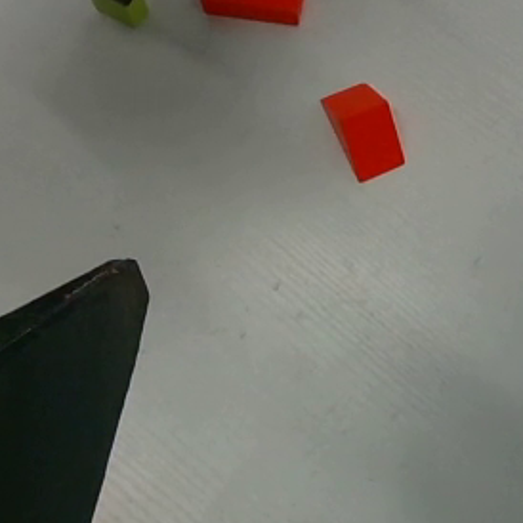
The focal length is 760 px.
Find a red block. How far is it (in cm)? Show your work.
Position in the image: (359, 113)
Edges: (349, 91), (386, 171)
Size in the image = √((386 - 349)² + (171 - 91)²) = 88 px
True size ≈ 4.3 cm
Depth = focal length × true size / size in the image = 760 × 4.3 / 88 = 37.1 cm
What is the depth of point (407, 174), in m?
0.363
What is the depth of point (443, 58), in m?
0.384
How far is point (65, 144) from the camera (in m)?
0.365
